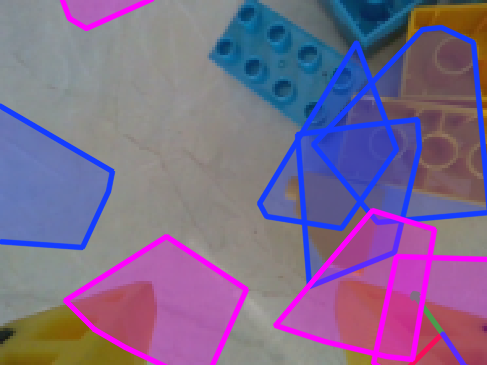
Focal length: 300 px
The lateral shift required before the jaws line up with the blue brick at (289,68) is 1.9cm to the right.
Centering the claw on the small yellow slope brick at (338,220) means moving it 3.4cm to the right and 1.4cm up.
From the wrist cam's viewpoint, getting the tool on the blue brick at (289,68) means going up.
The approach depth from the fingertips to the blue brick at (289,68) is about 6.3cm.
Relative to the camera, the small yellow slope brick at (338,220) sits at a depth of 10.6cm.
